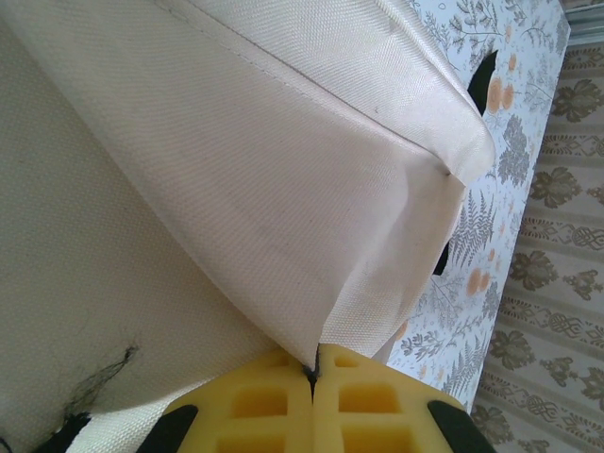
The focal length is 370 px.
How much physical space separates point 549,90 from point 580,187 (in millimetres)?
160

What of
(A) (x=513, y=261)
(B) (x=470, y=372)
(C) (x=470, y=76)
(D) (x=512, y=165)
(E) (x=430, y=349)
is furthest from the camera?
(A) (x=513, y=261)

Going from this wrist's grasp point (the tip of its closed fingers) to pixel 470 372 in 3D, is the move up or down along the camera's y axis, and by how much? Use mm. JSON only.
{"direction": "down", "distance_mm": 191}

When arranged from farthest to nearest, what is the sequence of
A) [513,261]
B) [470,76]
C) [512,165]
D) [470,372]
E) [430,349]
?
[513,261] → [470,372] → [512,165] → [430,349] → [470,76]

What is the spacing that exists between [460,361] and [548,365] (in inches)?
6.90

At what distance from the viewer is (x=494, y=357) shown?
0.637m

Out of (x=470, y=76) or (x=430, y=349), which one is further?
(x=430, y=349)

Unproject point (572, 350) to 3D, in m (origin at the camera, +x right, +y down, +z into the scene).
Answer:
(0.410, 0.190, 0.558)

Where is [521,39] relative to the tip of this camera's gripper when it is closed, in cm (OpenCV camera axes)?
(25.9, -26.1, 34.5)

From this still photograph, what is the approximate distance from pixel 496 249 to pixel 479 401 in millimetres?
300

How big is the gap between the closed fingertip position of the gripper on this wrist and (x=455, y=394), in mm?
541

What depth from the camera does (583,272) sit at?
1.832 feet

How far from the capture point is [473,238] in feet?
1.523

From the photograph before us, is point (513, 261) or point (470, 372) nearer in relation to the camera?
point (470, 372)

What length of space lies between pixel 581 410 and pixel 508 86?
0.485m

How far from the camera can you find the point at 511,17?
40.8cm

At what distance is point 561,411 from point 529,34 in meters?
0.548

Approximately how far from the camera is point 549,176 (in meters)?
0.603

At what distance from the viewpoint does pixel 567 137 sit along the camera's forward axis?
0.590 metres

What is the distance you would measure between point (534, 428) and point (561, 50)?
58.8 centimetres

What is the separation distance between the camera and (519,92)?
0.468m

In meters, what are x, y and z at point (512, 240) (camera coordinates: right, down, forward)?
(0.324, 0.020, 0.569)

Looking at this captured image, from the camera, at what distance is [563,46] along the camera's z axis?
547 mm

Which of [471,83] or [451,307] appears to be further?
[451,307]

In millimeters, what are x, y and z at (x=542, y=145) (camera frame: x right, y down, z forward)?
(400, -137, 615)

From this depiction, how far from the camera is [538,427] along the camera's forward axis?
0.580m
